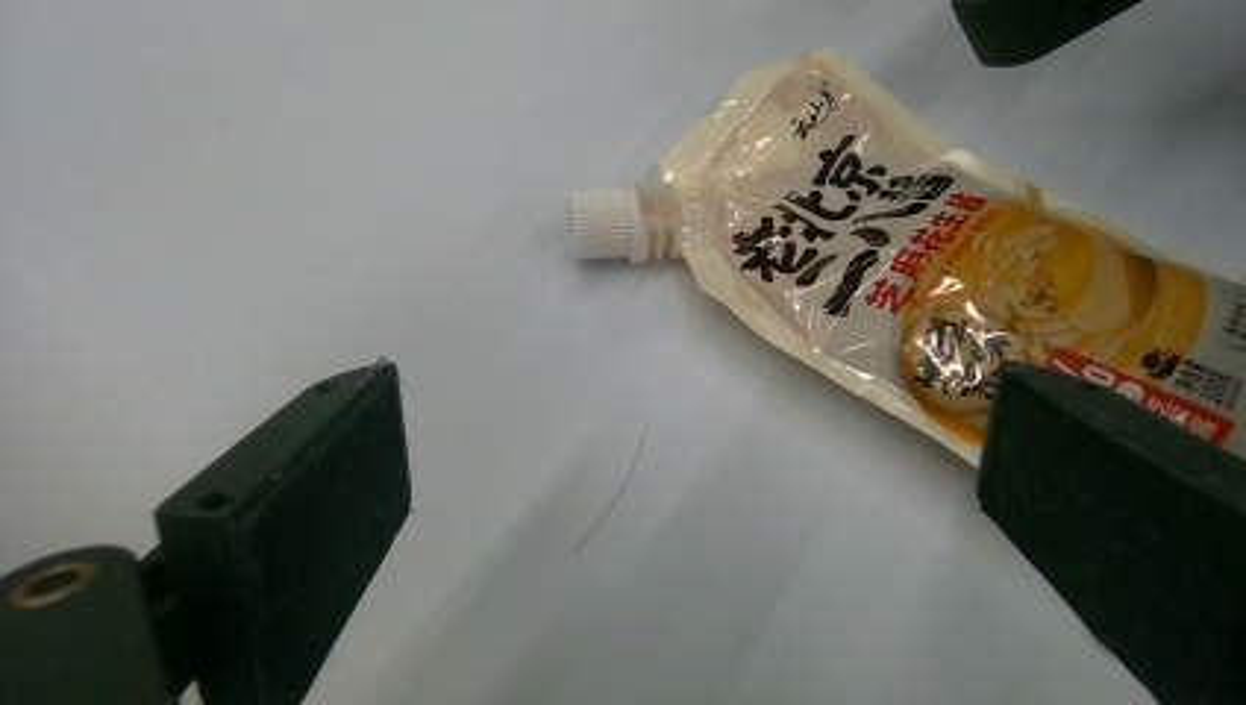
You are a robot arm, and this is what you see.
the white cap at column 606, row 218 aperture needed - 1.9 cm
